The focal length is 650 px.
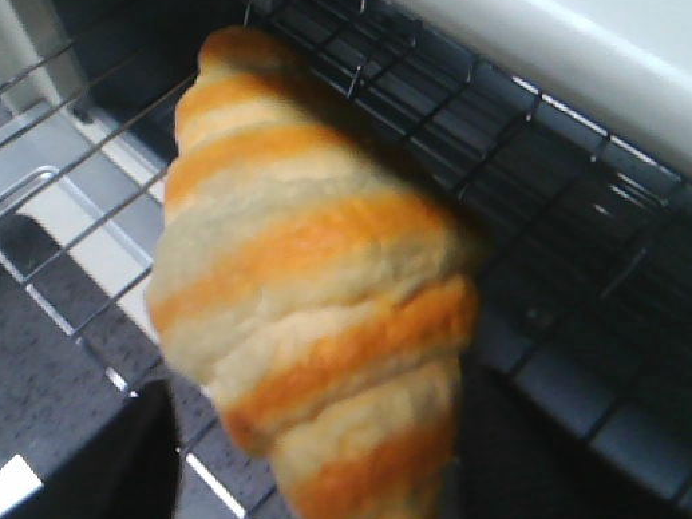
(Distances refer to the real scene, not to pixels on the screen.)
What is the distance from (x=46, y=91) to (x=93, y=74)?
0.061 ft

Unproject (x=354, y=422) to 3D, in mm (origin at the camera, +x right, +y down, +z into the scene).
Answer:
(2, 35, 141)

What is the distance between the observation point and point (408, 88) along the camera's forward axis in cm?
27.5

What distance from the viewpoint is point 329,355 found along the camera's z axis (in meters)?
0.14

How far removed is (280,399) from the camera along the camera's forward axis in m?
0.14

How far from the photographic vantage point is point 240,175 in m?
0.15

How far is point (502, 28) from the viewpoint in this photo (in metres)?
0.08

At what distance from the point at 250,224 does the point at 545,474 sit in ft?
0.28

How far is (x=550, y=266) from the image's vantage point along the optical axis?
0.789 ft

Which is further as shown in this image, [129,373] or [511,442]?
[129,373]

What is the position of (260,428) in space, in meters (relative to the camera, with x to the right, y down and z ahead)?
(-0.019, 0.037, 0.142)

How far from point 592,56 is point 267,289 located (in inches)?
3.44

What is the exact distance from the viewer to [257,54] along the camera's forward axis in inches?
7.03

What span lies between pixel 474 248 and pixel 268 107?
0.06 m

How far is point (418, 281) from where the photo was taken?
14.4 centimetres

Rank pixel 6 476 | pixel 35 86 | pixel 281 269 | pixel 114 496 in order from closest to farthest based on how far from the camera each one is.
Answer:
pixel 114 496
pixel 281 269
pixel 6 476
pixel 35 86

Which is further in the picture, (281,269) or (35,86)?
(35,86)

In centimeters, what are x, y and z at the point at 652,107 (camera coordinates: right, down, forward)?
(3.3, -1.6, 7.2)

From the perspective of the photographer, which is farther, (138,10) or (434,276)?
(138,10)

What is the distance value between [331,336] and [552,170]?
0.15m

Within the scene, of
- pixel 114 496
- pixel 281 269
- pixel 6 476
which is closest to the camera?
pixel 114 496

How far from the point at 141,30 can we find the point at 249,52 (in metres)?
0.09

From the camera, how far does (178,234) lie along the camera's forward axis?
6.27 inches
